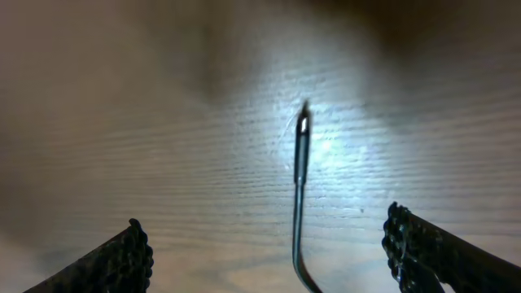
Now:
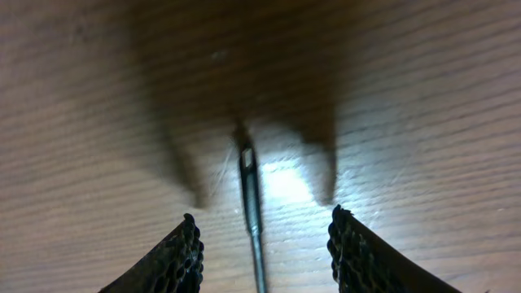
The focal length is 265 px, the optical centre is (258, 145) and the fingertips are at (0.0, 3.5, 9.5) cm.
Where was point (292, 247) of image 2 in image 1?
[325, 203]
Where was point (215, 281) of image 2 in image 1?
[261, 224]
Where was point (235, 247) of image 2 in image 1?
[281, 197]
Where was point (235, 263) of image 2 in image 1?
[279, 211]
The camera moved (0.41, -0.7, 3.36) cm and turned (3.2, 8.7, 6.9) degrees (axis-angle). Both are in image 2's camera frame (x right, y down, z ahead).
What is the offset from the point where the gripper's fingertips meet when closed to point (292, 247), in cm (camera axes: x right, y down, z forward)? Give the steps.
In image 1: (325, 203)
Lens distortion: small
Without the rotation = (325, 203) rotated by (-3.2, -8.7, -6.9) degrees = (291, 211)
Disparity in y = 211 − 247 = -36 px
Pixels from centre = 211 − 145 = 66 px
Depth = (focal length × move down − pixels from centre × move ahead) / disparity = (265 × (-0.7) − 66 × 3.36) / (-36) = (-185.5 − 221.76) / (-36) = -407.26 / (-36) = 11.3 cm
Right of the camera = (x − centre x) × depth / focal length = (292 − 258) × 11.3 / 265 = 1.4 cm
Down from the camera = (y − centre y) × depth / focal length = (247 − 145) × 11.3 / 265 = 4.3 cm
Offset = (right, down, depth) − fingertips = (1.4, 4.3, 11.3) − (0.0, 3.5, 9.5) = (1.4, 0.8, 1.8) cm
Between the fingers? maybe
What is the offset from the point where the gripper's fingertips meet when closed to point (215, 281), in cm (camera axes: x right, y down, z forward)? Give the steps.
In image 1: (261, 224)
Lens distortion: small
Without the rotation = (261, 224) rotated by (-3.2, -8.7, -6.9) degrees = (231, 243)
Disparity in y = 243 − 281 = -38 px
Pixels from centre = 243 − 145 = 98 px
Depth = (focal length × move down − pixels from centre × move ahead) / disparity = (265 × (-0.7) − 98 × 3.36) / (-38) = (-185.5 − 329.28) / (-38) = -514.78 / (-38) = 13.5 cm
Right of the camera = (x − centre x) × depth / focal length = (215 − 258) × 13.5 / 265 = -2.2 cm
Down from the camera = (y − centre y) × depth / focal length = (281 − 145) × 13.5 / 265 = 6.9 cm
Offset = (right, down, depth) − fingertips = (-2.2, 6.9, 13.5) − (0.0, 3.5, 9.5) = (-2.2, 3.4, 4.0) cm
Between the fingers? no
